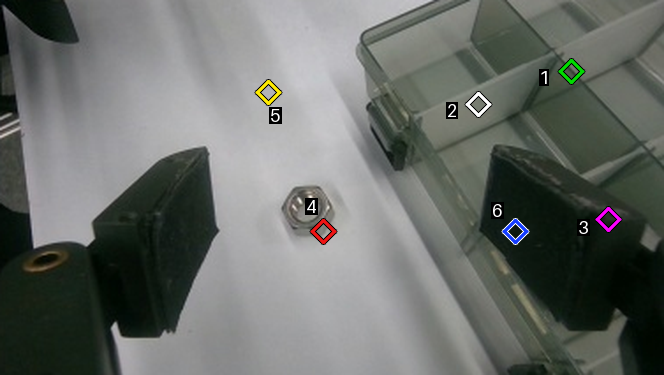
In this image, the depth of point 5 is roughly 0.214m.
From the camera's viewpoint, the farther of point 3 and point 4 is point 4.
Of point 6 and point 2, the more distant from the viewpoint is point 2.
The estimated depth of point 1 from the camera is 0.149m.
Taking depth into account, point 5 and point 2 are 0.112m apart.
